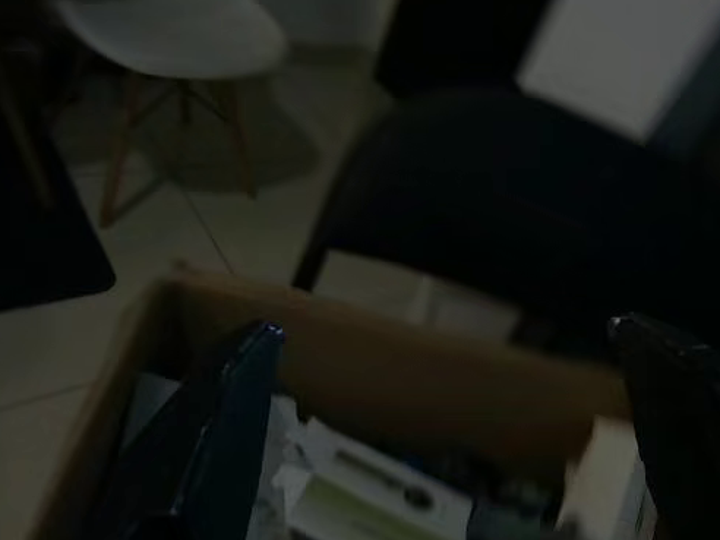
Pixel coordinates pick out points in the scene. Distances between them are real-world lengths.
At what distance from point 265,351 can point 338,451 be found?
0.39m

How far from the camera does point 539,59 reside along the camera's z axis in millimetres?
588

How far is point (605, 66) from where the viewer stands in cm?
53.3

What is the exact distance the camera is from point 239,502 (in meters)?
0.09

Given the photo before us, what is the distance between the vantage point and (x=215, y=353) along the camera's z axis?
0.320 ft

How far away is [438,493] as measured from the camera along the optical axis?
459 millimetres

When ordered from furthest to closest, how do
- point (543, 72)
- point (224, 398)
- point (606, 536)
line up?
point (543, 72) → point (606, 536) → point (224, 398)

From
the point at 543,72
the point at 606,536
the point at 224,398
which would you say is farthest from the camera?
the point at 543,72

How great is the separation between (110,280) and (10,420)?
0.30 m

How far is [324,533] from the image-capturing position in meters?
0.41

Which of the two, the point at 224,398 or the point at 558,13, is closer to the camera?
the point at 224,398

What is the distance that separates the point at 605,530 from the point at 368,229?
12.02 inches

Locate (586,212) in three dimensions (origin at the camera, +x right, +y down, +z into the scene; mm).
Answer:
(192, -49, 495)

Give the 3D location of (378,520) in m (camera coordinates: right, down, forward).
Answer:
(0.014, 0.175, 0.422)

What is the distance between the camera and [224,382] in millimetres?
84

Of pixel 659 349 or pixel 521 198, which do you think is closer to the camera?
pixel 659 349

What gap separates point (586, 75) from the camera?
21.66 inches

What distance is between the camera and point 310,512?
41.5 cm

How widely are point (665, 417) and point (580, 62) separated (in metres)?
0.54

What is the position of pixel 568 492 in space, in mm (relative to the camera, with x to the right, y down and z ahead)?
(175, 186, 491)

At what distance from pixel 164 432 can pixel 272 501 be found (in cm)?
37.1

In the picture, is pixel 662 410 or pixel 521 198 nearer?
pixel 662 410

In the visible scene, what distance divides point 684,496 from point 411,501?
39.1cm
